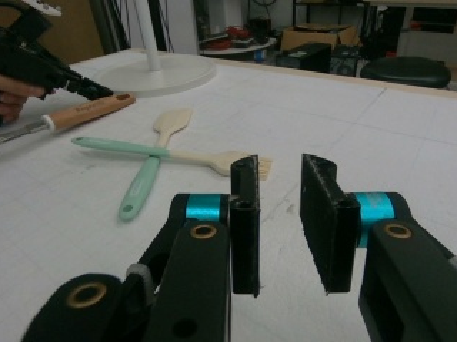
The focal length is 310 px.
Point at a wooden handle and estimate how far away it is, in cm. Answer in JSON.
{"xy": [70, 117], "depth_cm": 36.7}
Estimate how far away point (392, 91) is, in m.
0.42
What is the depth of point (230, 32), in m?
3.00
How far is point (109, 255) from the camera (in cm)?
20.4
